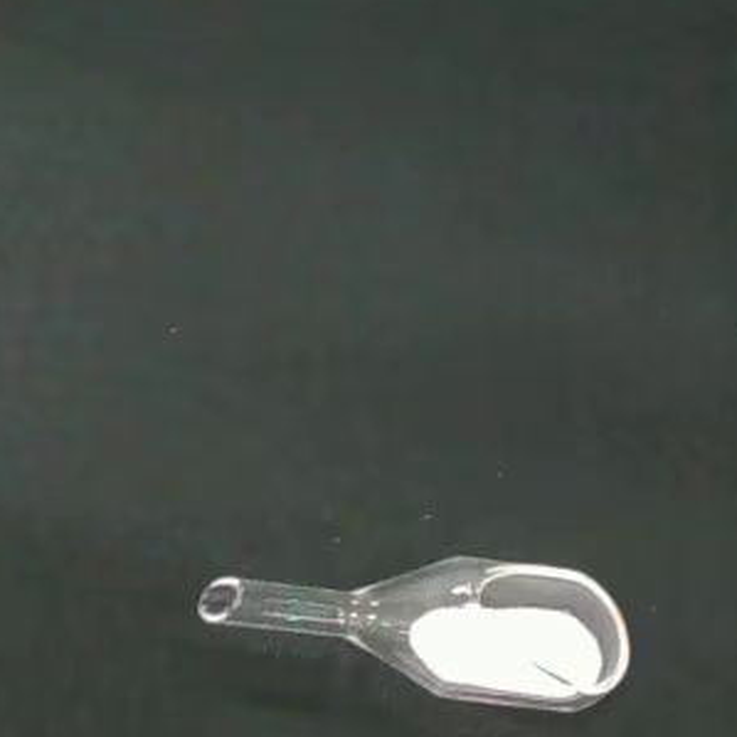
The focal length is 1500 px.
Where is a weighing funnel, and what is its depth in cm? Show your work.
Pixel: (444, 634)
Edges: (198, 600), (629, 647)
Apparent size = sqrt((629 - 198)^2 + (647 - 600)^2) = 434 px
Real size ≈ 11.0 cm
Distance from the camera = focal length * real size / apparent size = 1500 * 11.0 / 434 = 38.0 cm
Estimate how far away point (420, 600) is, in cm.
37.4
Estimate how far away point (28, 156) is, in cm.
42.9
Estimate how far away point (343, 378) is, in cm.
41.7
